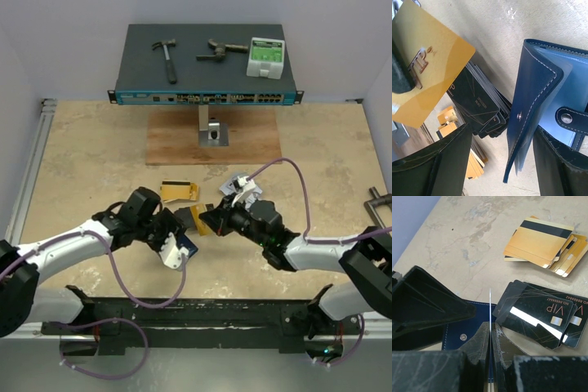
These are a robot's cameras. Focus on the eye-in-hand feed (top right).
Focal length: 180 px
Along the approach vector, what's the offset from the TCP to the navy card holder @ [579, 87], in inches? 1.0 in more.
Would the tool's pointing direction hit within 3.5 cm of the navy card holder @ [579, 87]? No.
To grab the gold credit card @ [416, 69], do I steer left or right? Left, no doubt.
